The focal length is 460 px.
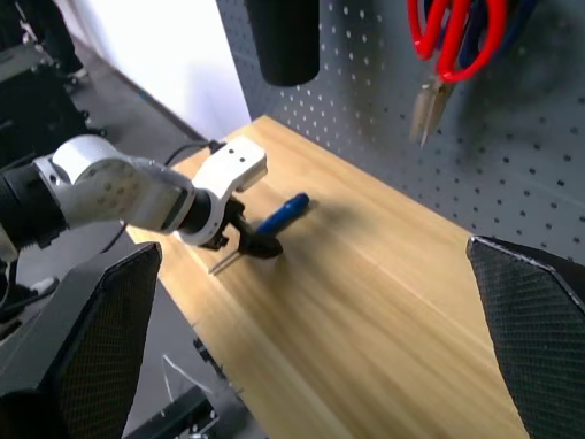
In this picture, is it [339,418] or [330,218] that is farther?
[330,218]

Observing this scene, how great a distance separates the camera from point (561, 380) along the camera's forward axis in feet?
0.241

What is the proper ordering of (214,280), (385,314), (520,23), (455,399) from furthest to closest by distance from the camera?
(214,280) > (385,314) > (455,399) > (520,23)

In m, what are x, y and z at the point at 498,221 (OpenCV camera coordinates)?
(0.213, 0.002, 0.474)

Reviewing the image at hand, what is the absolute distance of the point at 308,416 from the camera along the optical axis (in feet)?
1.256

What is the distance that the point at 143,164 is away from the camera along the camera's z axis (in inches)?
14.83

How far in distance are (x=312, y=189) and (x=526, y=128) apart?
0.287 m

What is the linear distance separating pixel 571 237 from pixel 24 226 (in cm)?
44.7

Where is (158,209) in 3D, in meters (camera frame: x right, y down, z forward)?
(-0.122, -0.009, 0.405)

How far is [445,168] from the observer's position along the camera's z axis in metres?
0.492

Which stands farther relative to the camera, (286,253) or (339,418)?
(286,253)

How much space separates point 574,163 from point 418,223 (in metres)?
0.179

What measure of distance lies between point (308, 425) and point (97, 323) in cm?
35.0

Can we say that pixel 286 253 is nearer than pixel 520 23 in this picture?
No

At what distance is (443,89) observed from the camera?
14.50 inches

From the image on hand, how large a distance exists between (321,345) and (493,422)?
0.512 ft

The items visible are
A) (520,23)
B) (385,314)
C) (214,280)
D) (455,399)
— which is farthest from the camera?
(214,280)

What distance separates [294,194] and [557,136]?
0.321m

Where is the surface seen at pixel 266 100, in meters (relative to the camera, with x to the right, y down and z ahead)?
(-0.046, -0.202, 0.770)

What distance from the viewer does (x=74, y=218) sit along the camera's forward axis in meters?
0.343

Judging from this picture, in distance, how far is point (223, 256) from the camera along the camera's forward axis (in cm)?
54.8

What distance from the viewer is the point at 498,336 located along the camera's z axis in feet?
0.305

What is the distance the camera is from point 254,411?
1.300 feet
